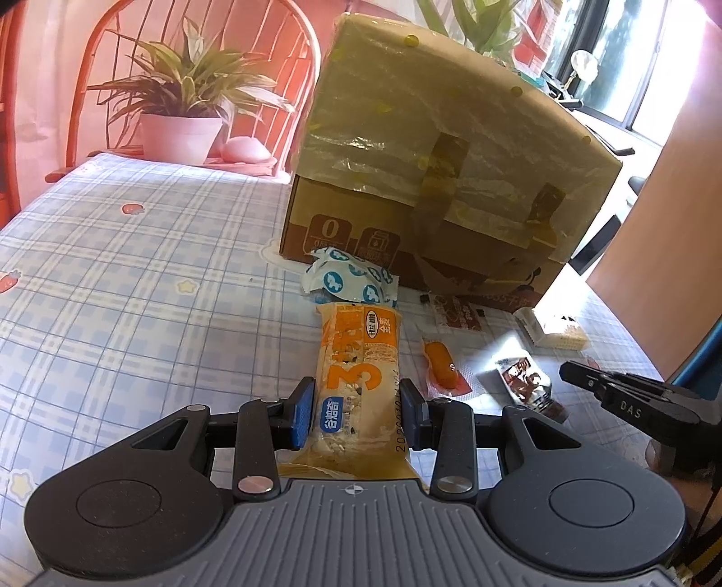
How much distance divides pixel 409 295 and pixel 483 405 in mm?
125

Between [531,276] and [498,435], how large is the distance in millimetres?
278

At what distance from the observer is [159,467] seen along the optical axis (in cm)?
5.9

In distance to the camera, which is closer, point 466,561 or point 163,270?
point 466,561

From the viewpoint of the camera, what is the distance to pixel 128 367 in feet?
0.549

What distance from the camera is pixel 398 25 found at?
0.173m

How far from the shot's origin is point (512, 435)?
0.254 feet

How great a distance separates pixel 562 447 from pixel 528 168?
247mm

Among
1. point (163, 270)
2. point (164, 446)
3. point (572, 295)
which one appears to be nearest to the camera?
point (164, 446)

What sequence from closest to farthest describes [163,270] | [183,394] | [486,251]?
[183,394] < [163,270] < [486,251]

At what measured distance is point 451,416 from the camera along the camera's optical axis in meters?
0.091

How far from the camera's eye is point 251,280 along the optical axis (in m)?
0.262

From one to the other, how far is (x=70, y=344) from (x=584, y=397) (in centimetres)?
44.1

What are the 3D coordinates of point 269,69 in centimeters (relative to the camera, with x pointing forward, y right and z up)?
(42.1, -13.3, 37.1)

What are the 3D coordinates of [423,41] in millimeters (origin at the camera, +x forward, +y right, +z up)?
(178, 49, 184)

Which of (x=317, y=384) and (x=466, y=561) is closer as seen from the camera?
(x=466, y=561)

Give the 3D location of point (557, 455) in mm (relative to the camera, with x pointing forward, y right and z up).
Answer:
(62, 48, -35)

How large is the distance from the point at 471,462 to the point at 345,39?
0.811 feet

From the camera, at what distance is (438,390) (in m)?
0.225

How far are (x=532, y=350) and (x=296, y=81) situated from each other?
515mm

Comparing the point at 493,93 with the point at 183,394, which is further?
the point at 493,93

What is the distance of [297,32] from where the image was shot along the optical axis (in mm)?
390

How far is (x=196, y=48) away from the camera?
347 millimetres
